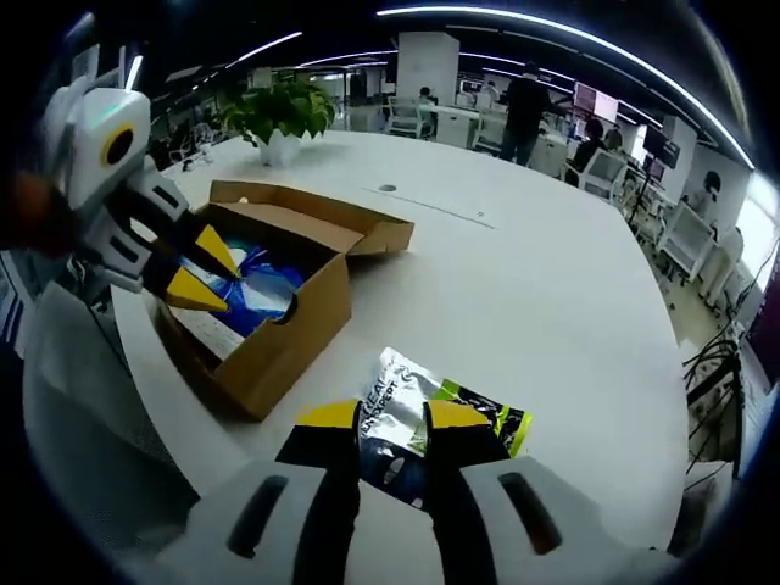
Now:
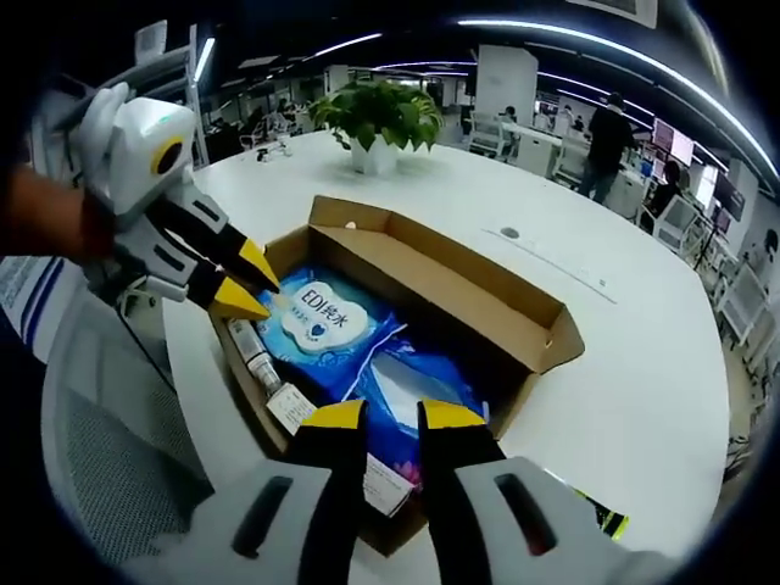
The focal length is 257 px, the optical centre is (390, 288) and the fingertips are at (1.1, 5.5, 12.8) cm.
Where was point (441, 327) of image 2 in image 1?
[295, 251]
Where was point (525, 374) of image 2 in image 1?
[337, 257]
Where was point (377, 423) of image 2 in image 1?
[236, 309]
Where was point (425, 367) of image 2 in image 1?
[277, 272]
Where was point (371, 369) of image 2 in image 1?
[239, 281]
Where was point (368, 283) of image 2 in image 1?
[252, 235]
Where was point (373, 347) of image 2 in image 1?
[241, 266]
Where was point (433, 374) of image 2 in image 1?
[280, 276]
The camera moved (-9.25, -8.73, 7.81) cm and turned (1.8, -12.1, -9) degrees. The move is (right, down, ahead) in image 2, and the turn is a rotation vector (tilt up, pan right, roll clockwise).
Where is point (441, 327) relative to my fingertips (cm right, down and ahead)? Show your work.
Same point in image 1: (295, 251)
Lens distortion: too large to triangulate
Estimated depth ≈ 20.8 cm
Right of the camera = (x − centre x) × depth / focal length = (441 − 390) × 20.8 / 257 = 4.1 cm
Down from the camera = (y − centre y) × depth / focal length = (327 − 288) × 20.8 / 257 = 3.2 cm
From the fingertips = (right, down, depth) − fingertips = (4.1, 3.2, 20.8) − (1.1, 5.5, 12.8) = (3.0, -2.3, 8.0) cm
Between the fingers? no
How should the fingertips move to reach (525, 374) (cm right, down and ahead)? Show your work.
Same point in image 1: (337, 257)
Lens distortion: too large to triangulate
Estimated depth ≈ 15.9 cm
Right of the camera ≈ 9.7 cm
Down from the camera ≈ 6.2 cm
From the fingertips = (right, down, depth) − fingertips = (9.7, 6.2, 15.9) − (1.1, 5.5, 12.8) = (8.6, 0.7, 3.1) cm
Between the fingers? no
